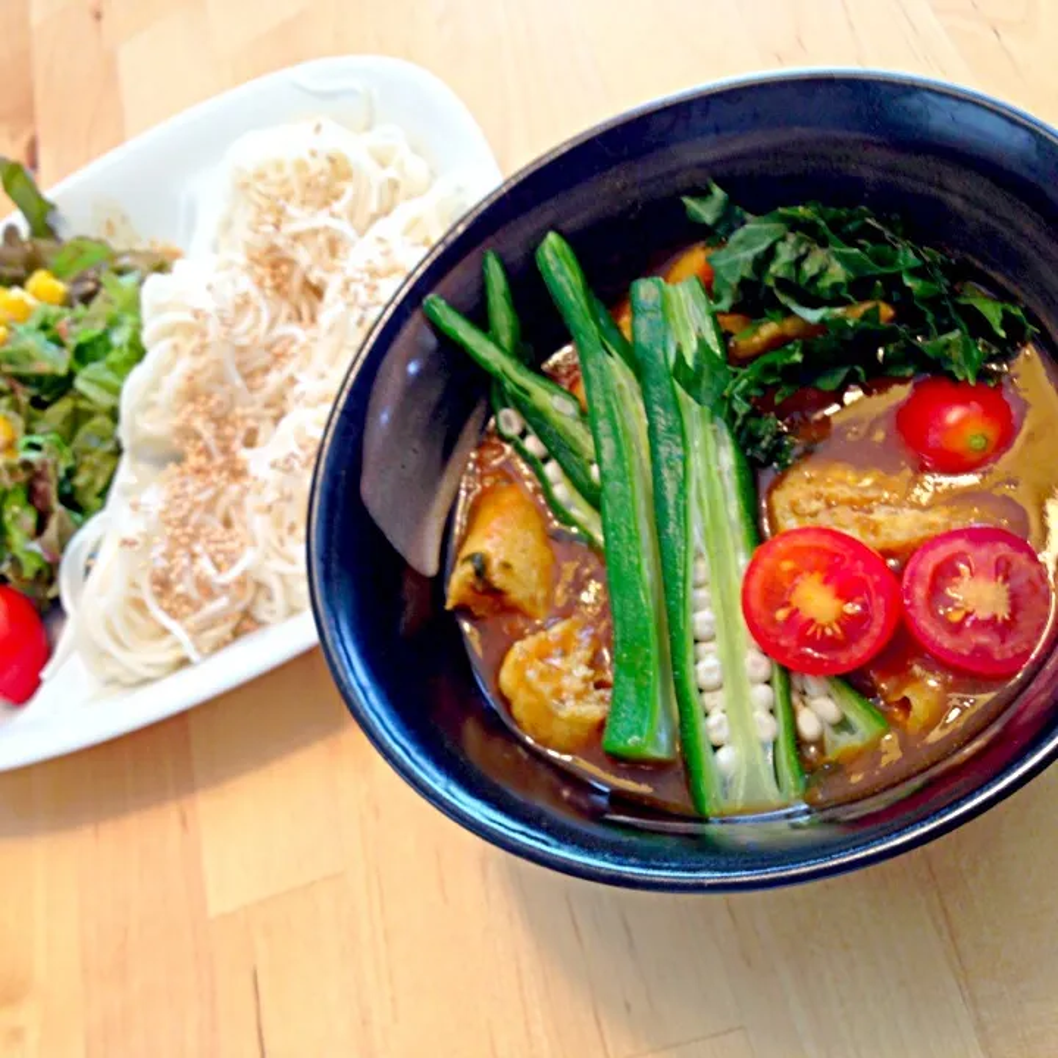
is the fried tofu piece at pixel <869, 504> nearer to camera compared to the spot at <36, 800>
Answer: yes
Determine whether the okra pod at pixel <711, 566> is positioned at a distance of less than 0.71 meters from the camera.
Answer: yes
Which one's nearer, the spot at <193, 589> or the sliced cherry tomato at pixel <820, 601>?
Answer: sliced cherry tomato at pixel <820, 601>
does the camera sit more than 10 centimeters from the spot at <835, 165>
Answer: yes
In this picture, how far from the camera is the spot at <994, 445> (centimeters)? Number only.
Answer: 28.9
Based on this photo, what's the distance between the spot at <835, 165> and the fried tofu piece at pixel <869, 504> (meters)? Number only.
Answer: 0.064
